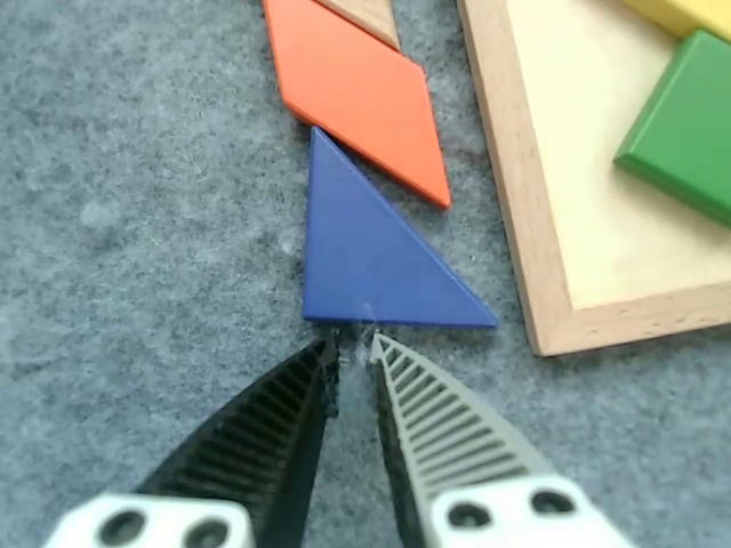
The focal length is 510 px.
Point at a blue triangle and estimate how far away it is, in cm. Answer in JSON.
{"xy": [371, 271], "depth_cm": 12.3}
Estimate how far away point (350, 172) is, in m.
0.125
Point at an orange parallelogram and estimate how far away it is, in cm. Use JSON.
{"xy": [346, 85], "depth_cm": 12.6}
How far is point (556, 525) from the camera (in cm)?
6.9
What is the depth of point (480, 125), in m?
0.133
